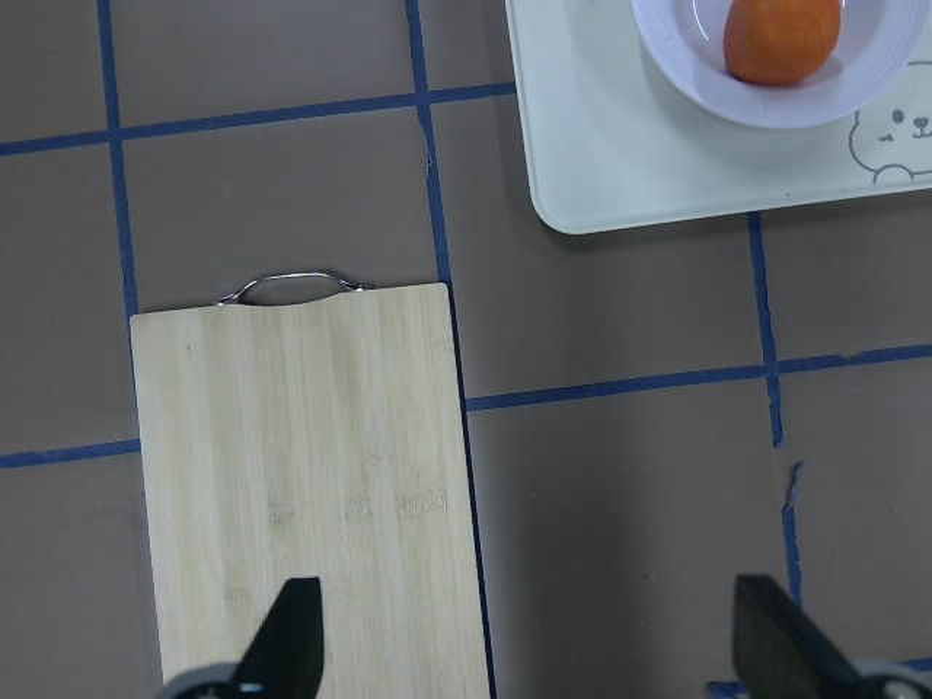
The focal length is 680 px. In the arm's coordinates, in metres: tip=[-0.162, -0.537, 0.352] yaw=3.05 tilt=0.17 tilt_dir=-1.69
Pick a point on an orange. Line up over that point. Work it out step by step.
Orange: at (778, 40)
Going straight down, the gripper lands at: (489, 455)
Offset right in the picture ≈ 0.198 m
Offset up in the picture ≈ 0.280 m
Picture right, in the arm's axes = (cos(yaw), sin(yaw)) = (cos(3.05), sin(3.05)) = (-0.996, 0.091)
Picture up, in the arm's axes = (-sin(yaw), cos(yaw)) = (-0.091, -0.996)
Move = offset right × picture right + offset up × picture up = 0.198 × (-0.996, 0.091) + 0.280 × (-0.091, -0.996) = (-0.223, -0.261) m
Goal = tip + move = (-0.162, -0.537) + (-0.223, -0.261) = (-0.385, -0.798) m
Distance to move = √((-0.223)² + (-0.261)²) = 0.343 m
Lined up before the move (within 0.02 m)? 0.343 ≥ 0.02, so no
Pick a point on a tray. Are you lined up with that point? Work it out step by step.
Tray: at (622, 153)
Going straight down, the gripper lands at: (489, 455)
Offset right in the picture ≈ 0.106 m
Offset up in the picture ≈ 0.228 m
Picture right, in the arm's axes = (cos(yaw), sin(yaw)) = (cos(3.05), sin(3.05)) = (-0.996, 0.091)
Picture up, in the arm's axes = (-sin(yaw), cos(yaw)) = (-0.091, -0.996)
Move = offset right × picture right + offset up × picture up = 0.106 × (-0.996, 0.091) + 0.228 × (-0.091, -0.996) = (-0.126, -0.217) m
Goal = tip + move = (-0.162, -0.537) + (-0.126, -0.217) = (-0.288, -0.754) m
Distance to move = √((-0.126)² + (-0.217)²) = 0.251 m
Lined up (within 0.02 m)? 0.251 ≥ 0.02, so no
